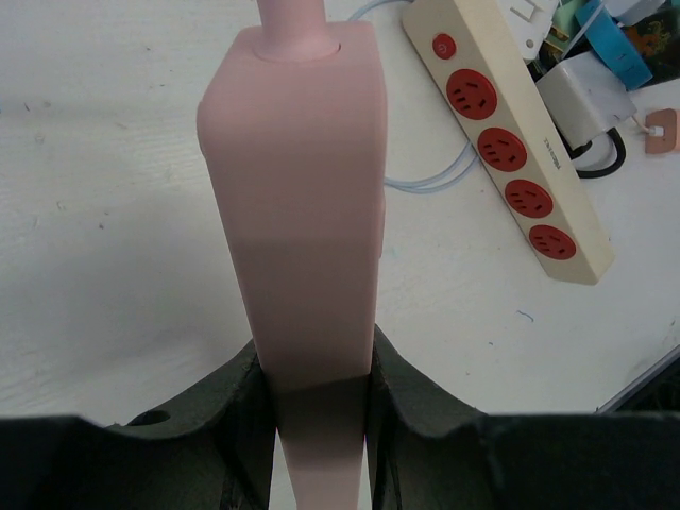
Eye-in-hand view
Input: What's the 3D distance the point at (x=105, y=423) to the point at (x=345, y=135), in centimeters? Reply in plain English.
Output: Measured point to point, the point at (x=105, y=423) and the point at (x=345, y=135) are 21.1 cm apart.
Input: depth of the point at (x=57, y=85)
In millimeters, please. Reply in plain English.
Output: Relative to the camera, the point at (x=57, y=85) sits at a depth of 187 mm.
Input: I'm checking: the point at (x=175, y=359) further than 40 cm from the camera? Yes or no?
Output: No.
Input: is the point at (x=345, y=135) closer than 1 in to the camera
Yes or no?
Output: No.
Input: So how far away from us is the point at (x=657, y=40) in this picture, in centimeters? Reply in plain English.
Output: The point at (x=657, y=40) appears at a camera distance of 34.5 cm.
